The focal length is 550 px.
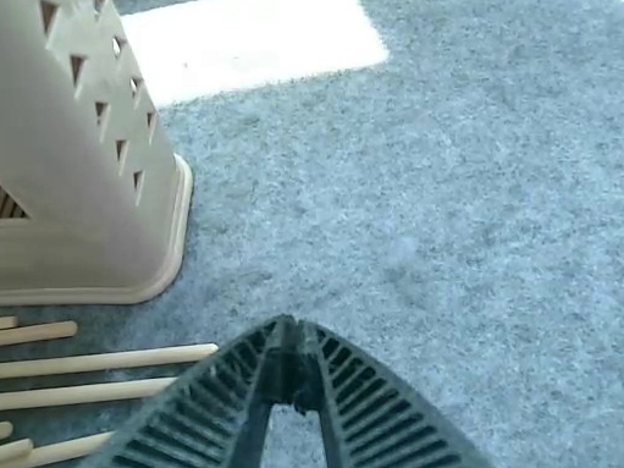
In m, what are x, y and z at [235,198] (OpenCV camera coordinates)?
(-0.033, -0.015, 0.236)

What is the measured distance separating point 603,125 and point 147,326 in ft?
0.709

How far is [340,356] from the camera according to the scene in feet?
0.375

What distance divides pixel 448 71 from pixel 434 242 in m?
0.101

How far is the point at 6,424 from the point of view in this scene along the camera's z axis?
190mm

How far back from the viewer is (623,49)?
27.3 centimetres

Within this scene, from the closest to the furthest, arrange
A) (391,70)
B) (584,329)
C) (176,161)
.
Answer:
(584,329) < (176,161) < (391,70)

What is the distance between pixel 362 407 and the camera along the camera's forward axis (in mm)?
98

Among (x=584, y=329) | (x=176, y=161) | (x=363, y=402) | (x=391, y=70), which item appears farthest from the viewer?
(x=391, y=70)

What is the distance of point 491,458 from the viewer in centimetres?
17.8

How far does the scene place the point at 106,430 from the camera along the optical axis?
7.47 inches

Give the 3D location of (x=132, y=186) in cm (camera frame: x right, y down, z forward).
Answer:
(-5.8, -1.5, 18.0)

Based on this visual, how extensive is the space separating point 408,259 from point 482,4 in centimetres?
16.7

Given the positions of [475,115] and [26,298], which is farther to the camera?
[475,115]

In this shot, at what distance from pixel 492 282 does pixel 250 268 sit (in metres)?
0.094

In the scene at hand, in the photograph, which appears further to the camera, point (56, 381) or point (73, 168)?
point (56, 381)

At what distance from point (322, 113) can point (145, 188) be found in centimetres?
10.1

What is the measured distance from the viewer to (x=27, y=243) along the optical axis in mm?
179

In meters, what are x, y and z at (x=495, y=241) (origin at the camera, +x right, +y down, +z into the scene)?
(0.074, 0.003, 0.219)

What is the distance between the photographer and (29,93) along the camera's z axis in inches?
5.05

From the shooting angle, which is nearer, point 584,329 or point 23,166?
point 23,166

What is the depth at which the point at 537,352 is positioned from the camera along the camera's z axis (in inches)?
7.65

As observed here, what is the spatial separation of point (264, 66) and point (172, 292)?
0.129 meters
